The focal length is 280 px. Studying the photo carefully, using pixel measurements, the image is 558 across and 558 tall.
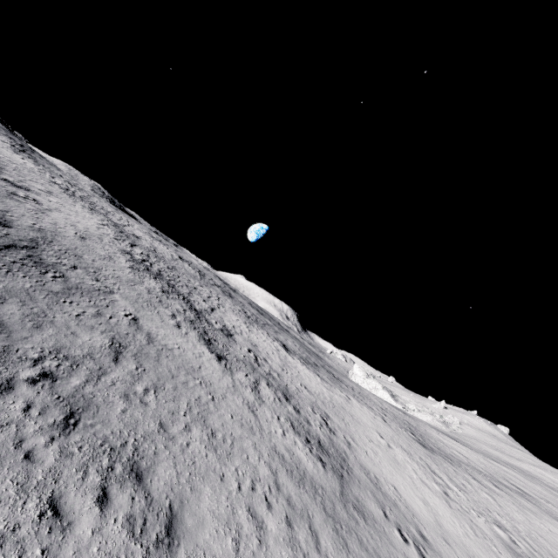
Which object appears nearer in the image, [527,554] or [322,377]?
[527,554]

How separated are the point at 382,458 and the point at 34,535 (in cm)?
2147

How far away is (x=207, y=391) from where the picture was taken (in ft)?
47.4

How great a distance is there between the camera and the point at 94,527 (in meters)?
6.25

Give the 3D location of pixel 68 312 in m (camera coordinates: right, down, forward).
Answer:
(-9.53, 1.52, 12.63)

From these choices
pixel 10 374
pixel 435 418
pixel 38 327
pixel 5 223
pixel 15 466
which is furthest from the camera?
pixel 435 418

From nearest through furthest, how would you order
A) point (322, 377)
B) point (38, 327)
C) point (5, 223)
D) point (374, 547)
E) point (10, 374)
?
point (10, 374) < point (38, 327) < point (374, 547) < point (5, 223) < point (322, 377)

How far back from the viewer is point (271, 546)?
871 centimetres

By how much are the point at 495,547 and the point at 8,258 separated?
106ft

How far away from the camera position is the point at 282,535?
9.30m

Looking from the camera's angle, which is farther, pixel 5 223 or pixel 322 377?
pixel 322 377

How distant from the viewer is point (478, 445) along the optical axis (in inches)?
2229

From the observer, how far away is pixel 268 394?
19.0m

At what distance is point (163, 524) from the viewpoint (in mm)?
7250

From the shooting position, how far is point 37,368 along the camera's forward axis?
8906mm

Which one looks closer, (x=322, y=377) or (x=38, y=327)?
(x=38, y=327)

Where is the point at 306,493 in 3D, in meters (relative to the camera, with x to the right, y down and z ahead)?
(1.19, 9.24, 12.04)

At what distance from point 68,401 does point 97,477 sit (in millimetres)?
2638

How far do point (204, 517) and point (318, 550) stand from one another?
461 centimetres

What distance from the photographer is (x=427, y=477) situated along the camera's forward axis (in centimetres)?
2239

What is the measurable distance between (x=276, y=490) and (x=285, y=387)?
37.6ft

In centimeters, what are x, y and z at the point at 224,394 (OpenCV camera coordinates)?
(-297, 630, 1522)

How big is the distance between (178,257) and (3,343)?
51104 mm
